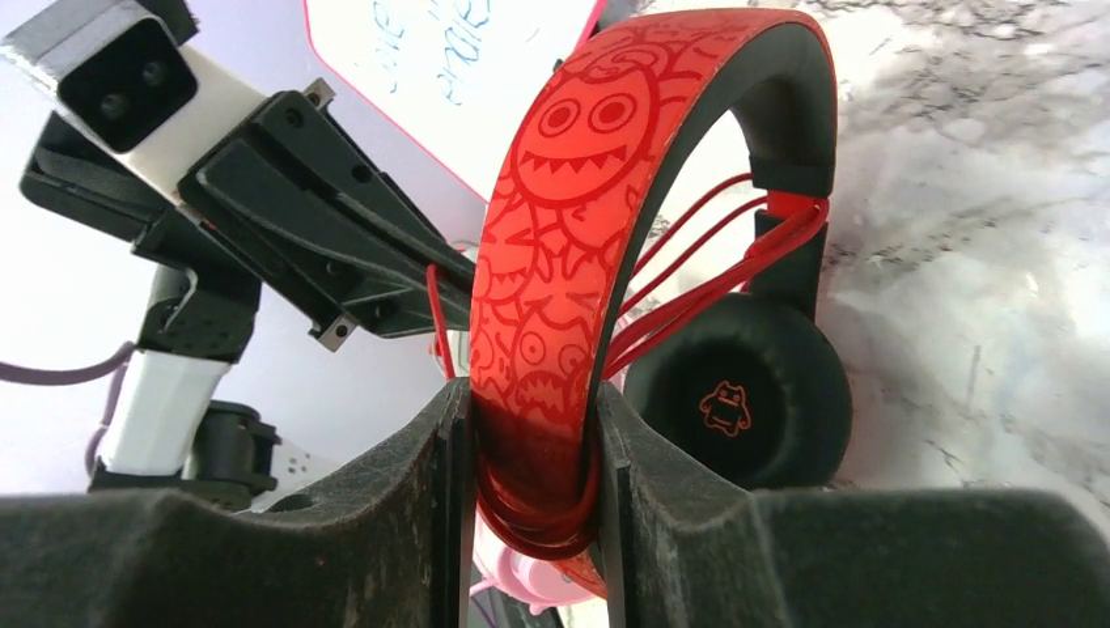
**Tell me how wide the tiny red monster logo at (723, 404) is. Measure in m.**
0.017 metres

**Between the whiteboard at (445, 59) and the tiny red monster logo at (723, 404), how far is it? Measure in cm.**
45.8 centimetres

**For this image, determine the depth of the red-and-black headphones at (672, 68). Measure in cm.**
11.6 centimetres

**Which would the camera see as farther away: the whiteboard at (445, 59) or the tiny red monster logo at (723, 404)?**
The whiteboard

